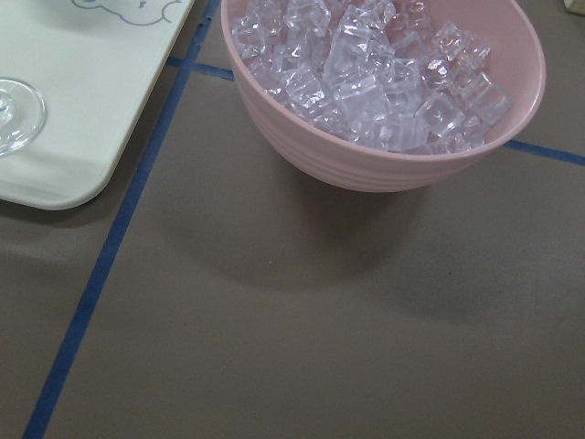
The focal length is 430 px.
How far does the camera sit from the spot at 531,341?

28.4 cm

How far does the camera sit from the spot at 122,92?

32.5 cm

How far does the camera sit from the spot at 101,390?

23.5 cm

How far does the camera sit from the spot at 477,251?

30.8 cm

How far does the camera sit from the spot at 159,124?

31.9 cm

